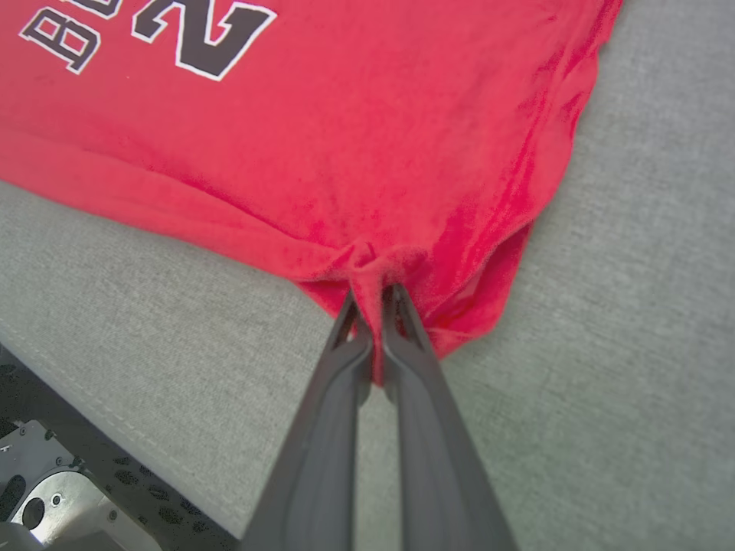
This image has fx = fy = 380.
shallower of the surface at (x=186, y=203) and the surface at (x=554, y=480): The surface at (x=554, y=480).
more distant of the surface at (x=690, y=421) / the surface at (x=122, y=34): The surface at (x=122, y=34).
lens-to-surface at (x=453, y=197) distance: 0.133 metres.
the surface at (x=280, y=216) depth value: 0.145 metres.
